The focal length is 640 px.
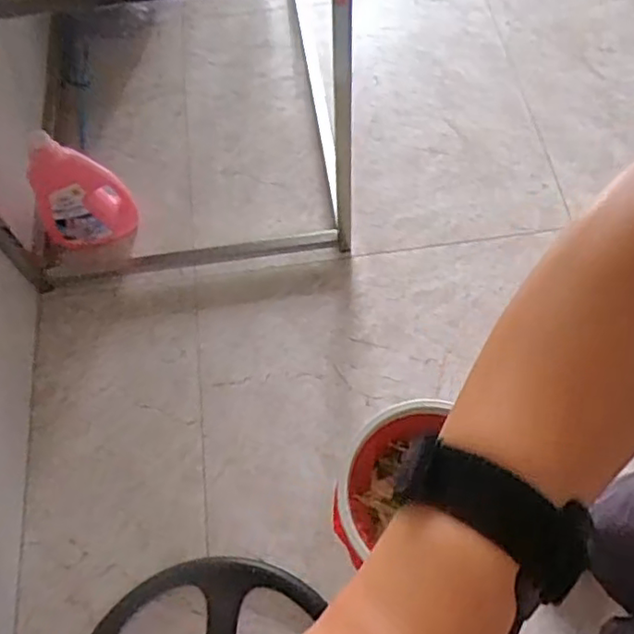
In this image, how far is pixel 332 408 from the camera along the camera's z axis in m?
1.186

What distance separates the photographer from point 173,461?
1.155m

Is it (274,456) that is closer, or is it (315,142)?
(274,456)

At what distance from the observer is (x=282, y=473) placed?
3.718ft

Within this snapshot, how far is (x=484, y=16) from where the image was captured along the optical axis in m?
1.640

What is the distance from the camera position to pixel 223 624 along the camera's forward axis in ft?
3.430

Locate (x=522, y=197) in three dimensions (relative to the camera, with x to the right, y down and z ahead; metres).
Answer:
(0.449, -0.261, 1.401)

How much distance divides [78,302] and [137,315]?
0.408 ft

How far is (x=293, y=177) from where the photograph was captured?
4.888ft

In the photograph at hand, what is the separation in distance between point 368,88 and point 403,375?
76.9 cm

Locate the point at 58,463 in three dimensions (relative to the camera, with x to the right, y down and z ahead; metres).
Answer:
(-0.469, 0.266, 1.165)

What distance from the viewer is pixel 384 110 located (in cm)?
151.6

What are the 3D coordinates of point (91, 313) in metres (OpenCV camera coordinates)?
(-0.465, -0.007, 1.327)

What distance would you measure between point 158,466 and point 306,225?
24.60 inches

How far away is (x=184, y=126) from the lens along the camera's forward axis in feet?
5.192

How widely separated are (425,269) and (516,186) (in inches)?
12.02

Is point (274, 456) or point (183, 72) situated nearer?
point (274, 456)

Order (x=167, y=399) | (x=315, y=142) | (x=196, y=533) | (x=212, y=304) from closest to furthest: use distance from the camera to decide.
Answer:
1. (x=196, y=533)
2. (x=167, y=399)
3. (x=212, y=304)
4. (x=315, y=142)

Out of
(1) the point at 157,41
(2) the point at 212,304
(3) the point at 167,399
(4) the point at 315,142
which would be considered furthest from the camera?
(1) the point at 157,41

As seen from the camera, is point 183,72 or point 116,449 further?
point 183,72

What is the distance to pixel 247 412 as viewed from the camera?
119.0 cm

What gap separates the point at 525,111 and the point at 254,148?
24.96 inches

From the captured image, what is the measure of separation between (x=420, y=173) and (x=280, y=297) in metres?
0.434
